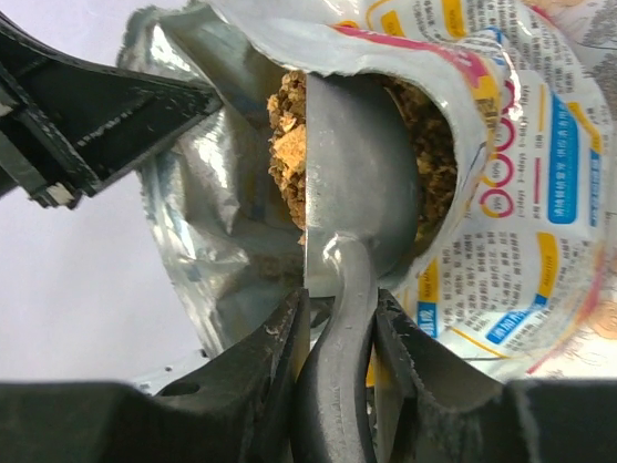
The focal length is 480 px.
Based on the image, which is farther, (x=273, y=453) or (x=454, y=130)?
(x=454, y=130)

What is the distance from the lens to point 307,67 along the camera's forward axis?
0.163m

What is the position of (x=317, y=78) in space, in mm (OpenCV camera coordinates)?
(3, -51, 160)

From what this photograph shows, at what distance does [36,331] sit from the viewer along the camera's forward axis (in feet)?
2.266

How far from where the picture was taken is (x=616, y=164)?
318 millimetres

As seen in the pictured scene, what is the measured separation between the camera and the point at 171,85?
0.259m

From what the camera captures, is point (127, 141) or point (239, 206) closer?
point (127, 141)

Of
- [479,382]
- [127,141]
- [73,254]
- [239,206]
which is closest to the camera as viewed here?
[479,382]

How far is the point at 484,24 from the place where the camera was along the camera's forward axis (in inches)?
9.86

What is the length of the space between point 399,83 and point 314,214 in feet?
0.232

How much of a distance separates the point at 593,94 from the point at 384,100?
152 mm

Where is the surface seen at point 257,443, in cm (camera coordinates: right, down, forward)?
(-0.7, 3.0, 6.7)

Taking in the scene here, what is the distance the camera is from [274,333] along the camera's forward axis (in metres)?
0.104

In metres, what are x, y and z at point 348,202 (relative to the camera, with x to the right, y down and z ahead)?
(0.013, -0.009, 0.151)

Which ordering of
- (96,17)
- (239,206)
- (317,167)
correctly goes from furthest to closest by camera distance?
(96,17), (239,206), (317,167)

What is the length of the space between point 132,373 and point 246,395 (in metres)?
0.783

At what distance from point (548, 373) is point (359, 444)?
318mm

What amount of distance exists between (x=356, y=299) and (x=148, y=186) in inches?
6.81

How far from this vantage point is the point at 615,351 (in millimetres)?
309

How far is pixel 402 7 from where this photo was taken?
0.237 m

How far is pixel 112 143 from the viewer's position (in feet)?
0.834

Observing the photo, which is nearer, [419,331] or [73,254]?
[419,331]

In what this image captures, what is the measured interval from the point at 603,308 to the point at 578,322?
4.2 cm
